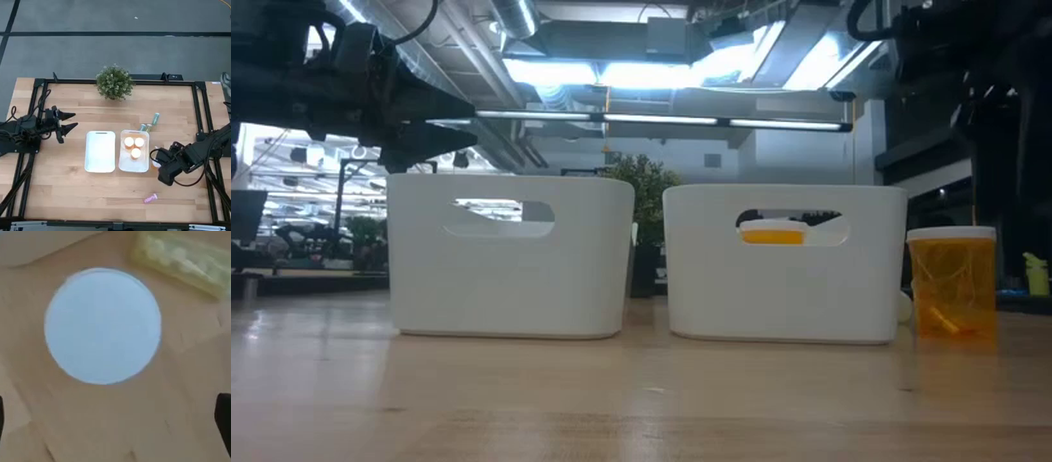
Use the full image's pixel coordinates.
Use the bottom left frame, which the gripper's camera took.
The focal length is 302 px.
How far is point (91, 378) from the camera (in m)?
0.117
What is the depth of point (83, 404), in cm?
18.6
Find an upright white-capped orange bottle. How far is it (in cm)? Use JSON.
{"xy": [103, 326], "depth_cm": 11.5}
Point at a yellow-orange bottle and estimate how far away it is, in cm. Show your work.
Location: (191, 259)
Endpoints: (185, 283), (200, 241)
Size in pixels = √((200 - 185)² + (283 - 241)²) = 45 px
True size ≈ 2.4 cm
Distance = focal length · true size / size in pixels = 302 · 2.4 / 45 = 16.1 cm
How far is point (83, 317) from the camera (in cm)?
11.4
